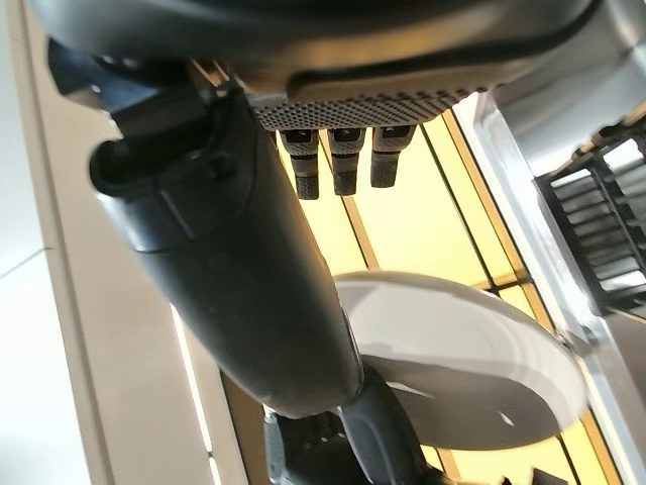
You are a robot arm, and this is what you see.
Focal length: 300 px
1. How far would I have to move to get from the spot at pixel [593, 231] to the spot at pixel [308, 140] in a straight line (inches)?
21.2 in
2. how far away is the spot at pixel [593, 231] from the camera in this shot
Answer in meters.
0.468 m
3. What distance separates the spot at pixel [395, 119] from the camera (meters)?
0.085 m
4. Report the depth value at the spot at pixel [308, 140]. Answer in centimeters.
13.2 cm
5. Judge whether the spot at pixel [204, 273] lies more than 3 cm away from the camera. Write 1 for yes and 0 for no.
1
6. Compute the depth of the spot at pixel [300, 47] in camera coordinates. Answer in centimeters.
4.2 cm
